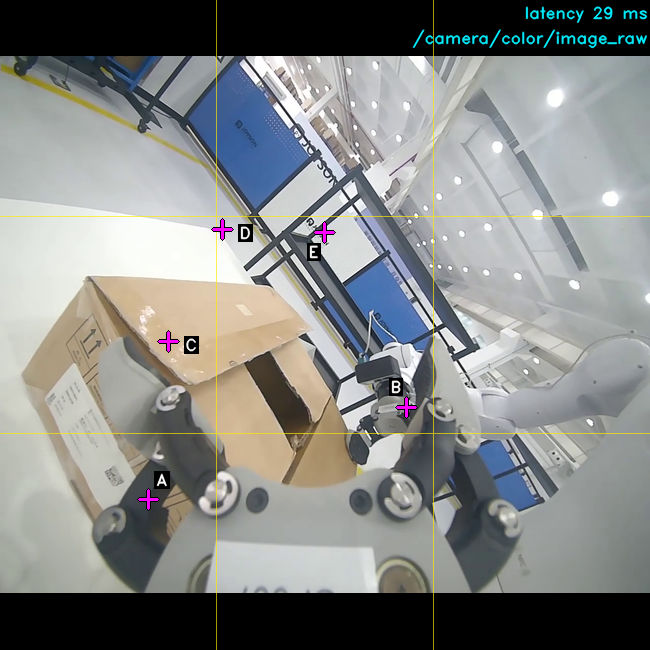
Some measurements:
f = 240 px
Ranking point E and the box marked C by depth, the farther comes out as point E.
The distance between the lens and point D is two hundred thirty centimetres.
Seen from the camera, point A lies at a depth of seven centimetres.
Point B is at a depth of forty centimetres.
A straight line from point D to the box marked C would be two hundred forty-three centimetres long.
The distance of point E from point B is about two hundred eighty-one centimetres.
